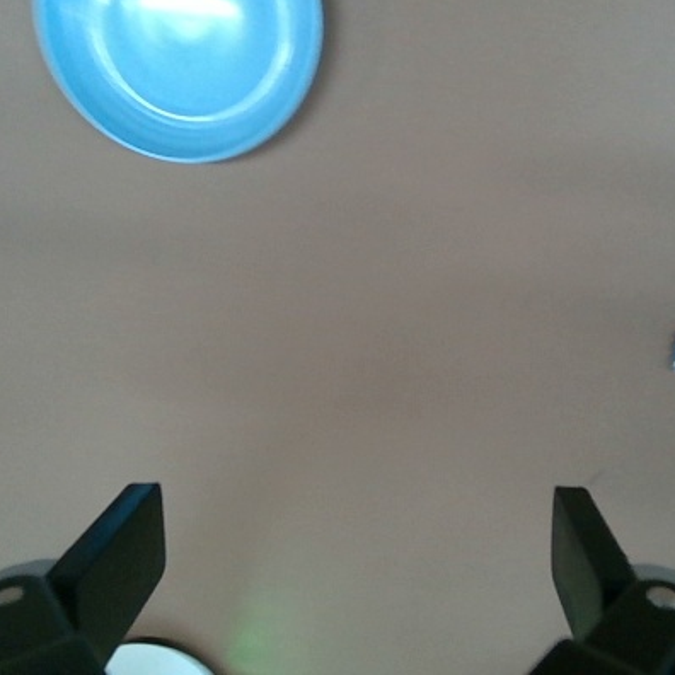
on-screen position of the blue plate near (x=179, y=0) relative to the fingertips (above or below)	above
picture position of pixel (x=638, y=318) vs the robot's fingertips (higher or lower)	higher
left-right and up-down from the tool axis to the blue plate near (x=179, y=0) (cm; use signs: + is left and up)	(14.7, 23.0)
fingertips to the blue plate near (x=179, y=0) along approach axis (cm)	32.8
